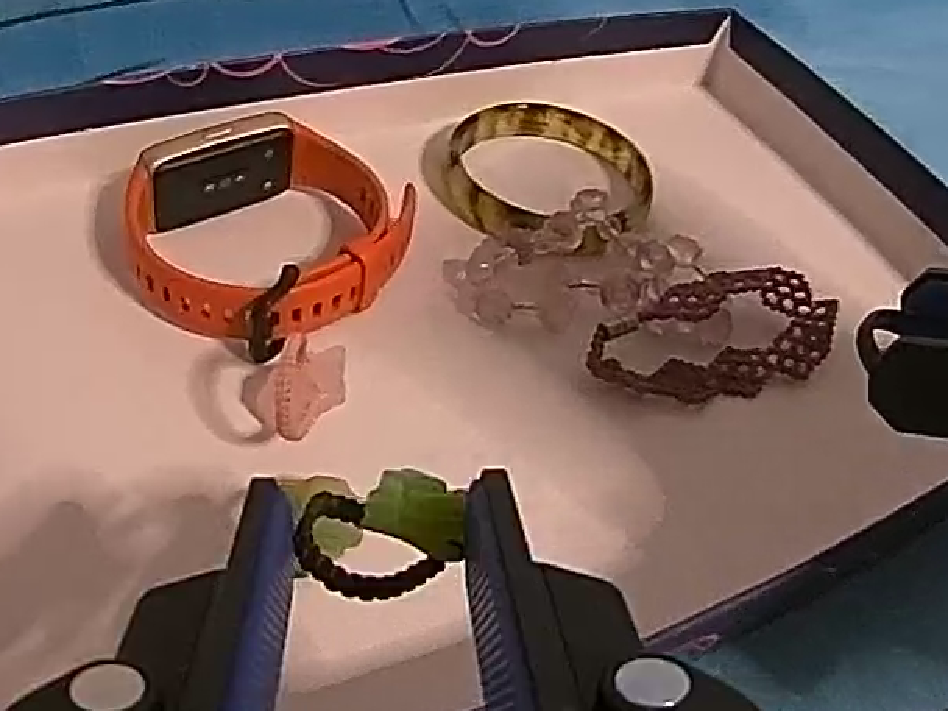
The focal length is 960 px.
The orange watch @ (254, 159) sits 24.9 cm from the camera.
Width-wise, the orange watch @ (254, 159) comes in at 6.8 cm.
